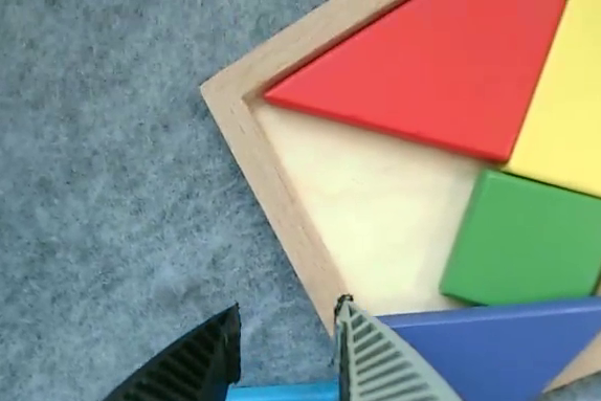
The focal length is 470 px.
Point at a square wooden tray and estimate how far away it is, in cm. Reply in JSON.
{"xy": [264, 174], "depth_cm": 13.8}
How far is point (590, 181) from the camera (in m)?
0.12
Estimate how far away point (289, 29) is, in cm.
13.3
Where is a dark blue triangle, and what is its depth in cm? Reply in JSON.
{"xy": [486, 347], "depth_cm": 12.2}
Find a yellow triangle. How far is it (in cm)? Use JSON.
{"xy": [564, 116], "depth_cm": 11.9}
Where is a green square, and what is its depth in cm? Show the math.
Pixel: (528, 236)
Endpoints: (513, 303), (545, 185)
Apparent span = √((545 - 513)² + (303 - 185)²) = 122 px
True span ≈ 3.2 cm
Depth = focal length × true span / apparent span = 470 × 3.2 / 122 = 12.3 cm
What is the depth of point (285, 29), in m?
0.13
